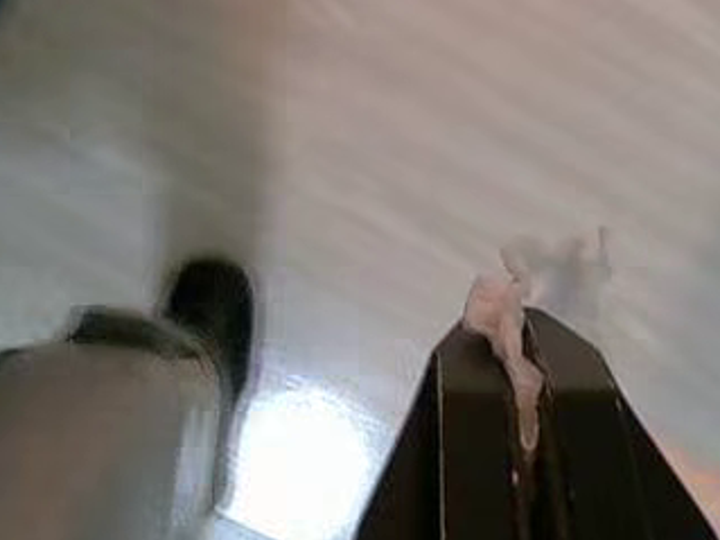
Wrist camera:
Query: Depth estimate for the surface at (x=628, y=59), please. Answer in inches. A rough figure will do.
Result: 24 inches.
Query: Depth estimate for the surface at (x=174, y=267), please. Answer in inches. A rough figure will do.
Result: 25 inches.
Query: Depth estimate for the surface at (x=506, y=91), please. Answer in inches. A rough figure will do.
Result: 24 inches.
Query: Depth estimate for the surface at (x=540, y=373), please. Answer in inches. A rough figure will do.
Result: 3 inches.
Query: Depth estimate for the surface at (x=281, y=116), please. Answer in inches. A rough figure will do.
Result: 24 inches.
